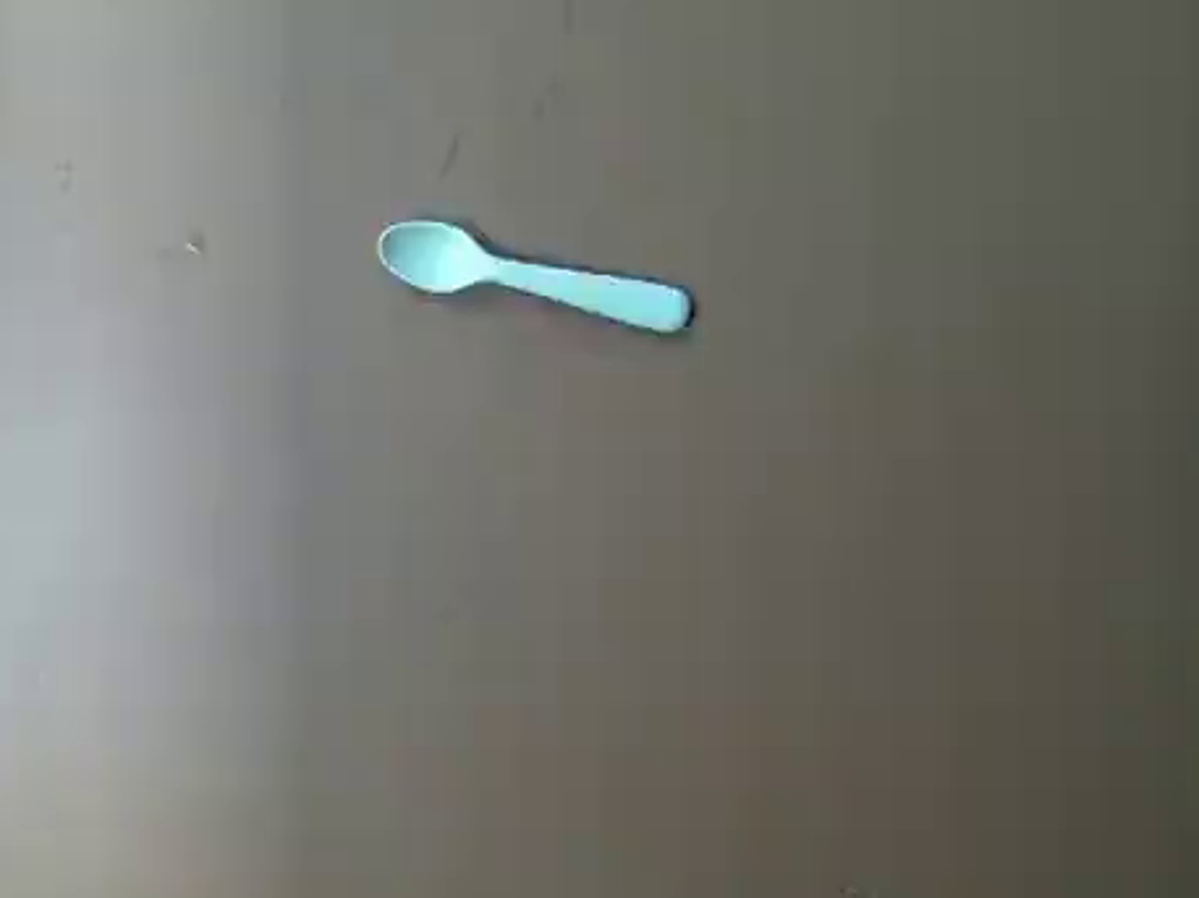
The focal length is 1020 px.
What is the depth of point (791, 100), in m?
0.489
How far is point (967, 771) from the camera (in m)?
0.564
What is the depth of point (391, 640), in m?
0.561
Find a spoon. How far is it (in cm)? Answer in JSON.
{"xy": [435, 257], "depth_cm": 50.8}
